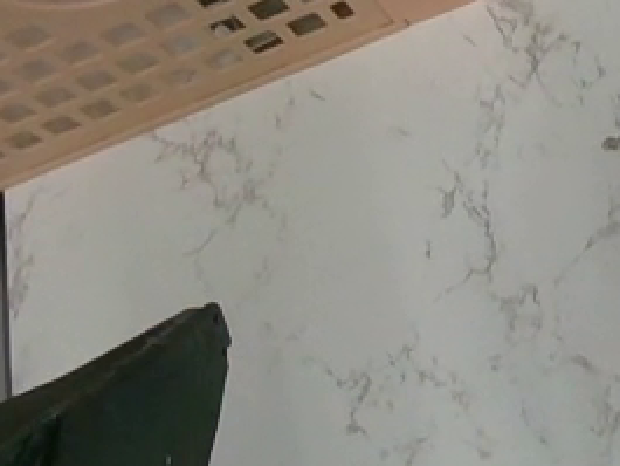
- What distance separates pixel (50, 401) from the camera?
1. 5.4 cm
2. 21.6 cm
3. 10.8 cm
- 3
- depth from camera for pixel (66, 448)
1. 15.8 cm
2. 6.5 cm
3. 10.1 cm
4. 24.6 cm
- 3
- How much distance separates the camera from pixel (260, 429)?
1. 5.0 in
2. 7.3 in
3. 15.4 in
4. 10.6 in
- 3
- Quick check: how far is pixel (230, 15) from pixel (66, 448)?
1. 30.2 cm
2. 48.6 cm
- 1
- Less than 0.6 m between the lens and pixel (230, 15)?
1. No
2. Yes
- 2
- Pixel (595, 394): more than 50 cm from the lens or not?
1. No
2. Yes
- 1
